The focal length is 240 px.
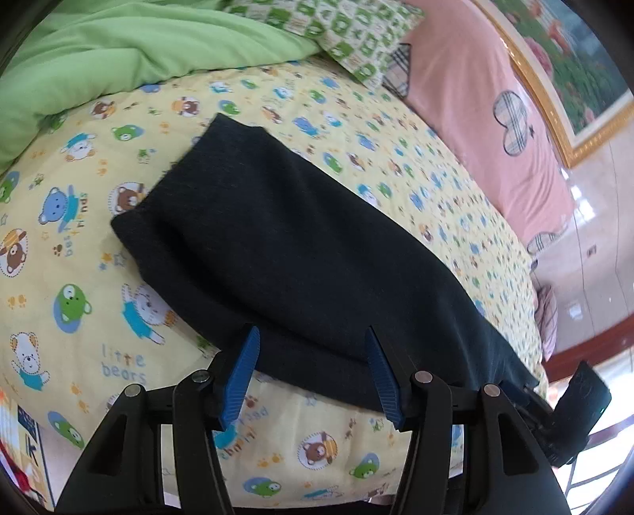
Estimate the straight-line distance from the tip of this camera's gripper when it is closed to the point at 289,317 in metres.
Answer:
0.017

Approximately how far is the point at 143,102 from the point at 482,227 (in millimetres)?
674

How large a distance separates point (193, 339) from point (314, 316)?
7.4 centimetres

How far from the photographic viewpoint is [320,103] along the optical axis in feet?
1.015

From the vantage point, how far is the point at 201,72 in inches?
8.32

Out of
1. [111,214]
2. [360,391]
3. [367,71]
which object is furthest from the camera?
[367,71]

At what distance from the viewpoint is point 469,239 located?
1.437ft

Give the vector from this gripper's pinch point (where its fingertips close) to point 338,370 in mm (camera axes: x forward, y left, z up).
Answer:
(24, -18, -36)

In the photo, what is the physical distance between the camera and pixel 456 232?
425mm

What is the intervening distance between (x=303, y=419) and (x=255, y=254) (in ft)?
0.361

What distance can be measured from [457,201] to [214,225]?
528mm

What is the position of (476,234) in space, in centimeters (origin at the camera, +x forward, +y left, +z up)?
(46.2, -37.5, 7.0)

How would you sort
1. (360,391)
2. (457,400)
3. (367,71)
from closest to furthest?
1. (457,400)
2. (360,391)
3. (367,71)

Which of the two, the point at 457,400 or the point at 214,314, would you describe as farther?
the point at 214,314

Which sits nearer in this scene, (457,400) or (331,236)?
(457,400)

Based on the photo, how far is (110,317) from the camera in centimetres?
9.9

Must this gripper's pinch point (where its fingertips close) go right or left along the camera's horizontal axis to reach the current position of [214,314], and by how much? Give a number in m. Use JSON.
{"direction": "left", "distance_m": 0.053}

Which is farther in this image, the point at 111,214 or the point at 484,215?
the point at 484,215

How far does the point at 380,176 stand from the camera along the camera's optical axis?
1.043 feet

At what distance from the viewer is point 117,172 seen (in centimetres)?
12.4

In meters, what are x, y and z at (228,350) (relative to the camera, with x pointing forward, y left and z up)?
(0.089, 0.033, -0.034)

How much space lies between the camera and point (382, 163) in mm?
334

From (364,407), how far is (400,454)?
0.079 m

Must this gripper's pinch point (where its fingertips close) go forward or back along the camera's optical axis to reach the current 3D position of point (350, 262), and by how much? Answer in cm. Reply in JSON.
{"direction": "forward", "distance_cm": 5.0}

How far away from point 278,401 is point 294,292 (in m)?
0.070

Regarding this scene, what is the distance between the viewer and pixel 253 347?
10.4 cm

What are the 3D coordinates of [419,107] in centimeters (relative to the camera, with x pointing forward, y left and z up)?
(46.5, -26.3, 38.8)
